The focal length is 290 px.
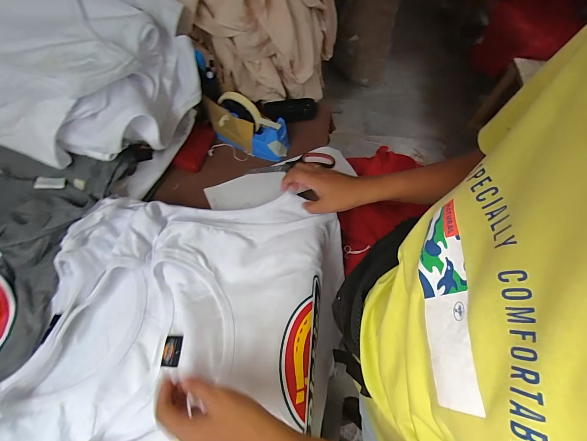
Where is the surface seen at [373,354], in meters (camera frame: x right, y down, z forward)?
(0.092, 0.154, 0.332)

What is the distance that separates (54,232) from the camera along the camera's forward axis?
17.12 inches

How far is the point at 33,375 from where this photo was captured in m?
0.363

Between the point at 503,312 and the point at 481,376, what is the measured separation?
1.59 inches

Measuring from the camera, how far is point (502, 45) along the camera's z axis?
1661mm

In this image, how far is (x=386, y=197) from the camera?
424 mm

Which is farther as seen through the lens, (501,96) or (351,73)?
(351,73)

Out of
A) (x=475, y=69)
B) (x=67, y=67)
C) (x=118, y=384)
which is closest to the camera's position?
(x=67, y=67)

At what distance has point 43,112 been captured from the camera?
1.200 ft

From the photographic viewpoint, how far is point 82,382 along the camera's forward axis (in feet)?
1.246

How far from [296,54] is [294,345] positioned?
20.63 inches

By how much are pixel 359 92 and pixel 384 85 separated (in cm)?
16.0

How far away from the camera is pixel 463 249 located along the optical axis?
21.8 centimetres

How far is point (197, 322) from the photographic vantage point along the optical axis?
16.38 inches

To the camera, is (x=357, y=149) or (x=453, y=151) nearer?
(x=357, y=149)

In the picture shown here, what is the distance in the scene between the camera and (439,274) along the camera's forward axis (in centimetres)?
23.1

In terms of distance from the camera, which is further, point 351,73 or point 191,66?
point 351,73

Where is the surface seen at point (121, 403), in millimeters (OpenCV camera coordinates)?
(-223, 237, 377)

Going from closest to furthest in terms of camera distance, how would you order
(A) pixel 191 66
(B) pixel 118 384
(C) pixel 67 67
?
(C) pixel 67 67, (B) pixel 118 384, (A) pixel 191 66

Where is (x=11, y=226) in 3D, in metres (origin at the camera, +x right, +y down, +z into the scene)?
(-0.401, 0.009, 0.413)

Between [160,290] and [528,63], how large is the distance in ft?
5.771

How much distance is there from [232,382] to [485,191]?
369mm

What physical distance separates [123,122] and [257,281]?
29.1 cm
